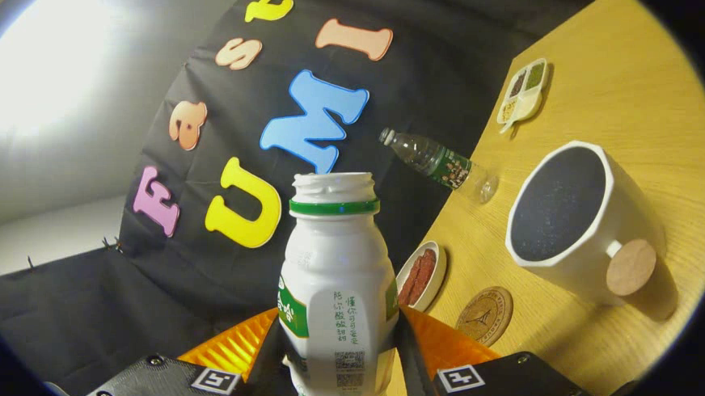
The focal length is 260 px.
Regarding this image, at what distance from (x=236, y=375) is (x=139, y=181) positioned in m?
1.157

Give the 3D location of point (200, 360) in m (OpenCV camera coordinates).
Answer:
(-0.057, 0.070, 0.069)

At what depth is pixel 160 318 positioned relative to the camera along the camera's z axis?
732mm

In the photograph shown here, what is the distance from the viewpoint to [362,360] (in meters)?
0.094

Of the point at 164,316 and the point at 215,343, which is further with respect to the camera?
the point at 164,316

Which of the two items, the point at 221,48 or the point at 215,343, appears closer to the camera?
the point at 215,343

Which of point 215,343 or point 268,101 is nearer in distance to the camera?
point 215,343

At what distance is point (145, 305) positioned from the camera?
738mm

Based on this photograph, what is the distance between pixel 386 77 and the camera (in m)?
0.667

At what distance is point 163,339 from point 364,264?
105.8cm

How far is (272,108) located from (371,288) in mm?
758

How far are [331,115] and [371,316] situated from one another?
695 millimetres

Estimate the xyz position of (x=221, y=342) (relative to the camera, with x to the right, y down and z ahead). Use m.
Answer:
(-0.055, 0.070, 0.086)

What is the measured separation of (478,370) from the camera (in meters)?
0.061

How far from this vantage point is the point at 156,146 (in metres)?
0.804

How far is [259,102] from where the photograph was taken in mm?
726

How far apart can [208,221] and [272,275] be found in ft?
1.003

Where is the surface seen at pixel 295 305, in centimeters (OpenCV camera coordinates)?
(-2.3, 4.9, 9.6)

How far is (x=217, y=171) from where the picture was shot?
779mm

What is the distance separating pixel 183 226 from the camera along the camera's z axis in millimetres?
830

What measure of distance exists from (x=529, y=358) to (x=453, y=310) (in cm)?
25.6
